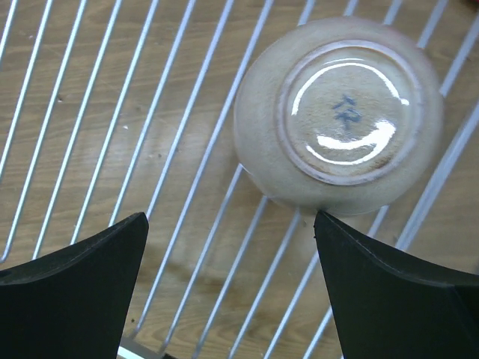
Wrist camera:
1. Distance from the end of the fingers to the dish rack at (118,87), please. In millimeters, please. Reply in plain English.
About 168 mm.
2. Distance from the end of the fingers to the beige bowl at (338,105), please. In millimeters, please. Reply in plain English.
About 75 mm.
